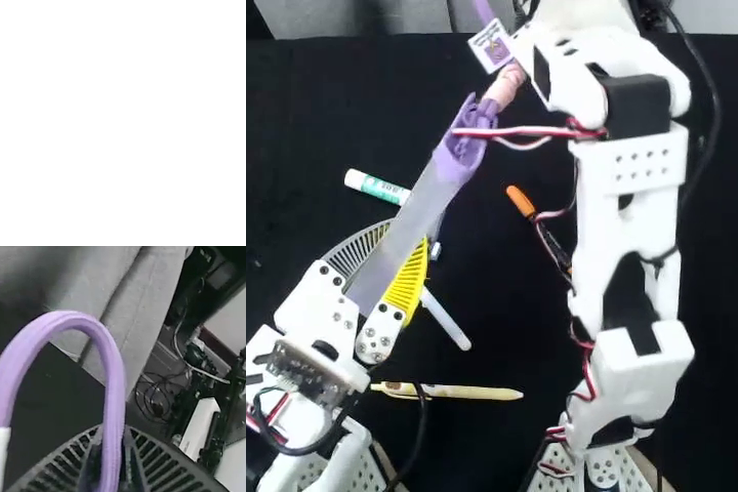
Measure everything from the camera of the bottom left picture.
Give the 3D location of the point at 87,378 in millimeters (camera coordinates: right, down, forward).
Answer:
(-42, 12, 438)

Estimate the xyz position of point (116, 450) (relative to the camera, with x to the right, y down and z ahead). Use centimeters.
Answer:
(-0.2, 2.6, 11.6)

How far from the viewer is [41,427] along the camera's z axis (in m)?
0.381

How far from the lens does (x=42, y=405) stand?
1.297 feet

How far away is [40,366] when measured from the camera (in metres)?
0.422

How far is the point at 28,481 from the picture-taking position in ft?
0.318

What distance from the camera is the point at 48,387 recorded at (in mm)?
411

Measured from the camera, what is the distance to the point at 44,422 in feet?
1.264

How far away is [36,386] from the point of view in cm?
40.5

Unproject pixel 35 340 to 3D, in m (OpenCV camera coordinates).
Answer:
(-0.025, -0.008, 0.105)

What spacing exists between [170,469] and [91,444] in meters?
0.027

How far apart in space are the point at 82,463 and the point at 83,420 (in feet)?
0.999

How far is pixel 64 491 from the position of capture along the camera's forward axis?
0.311 ft

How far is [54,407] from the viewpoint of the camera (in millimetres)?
399
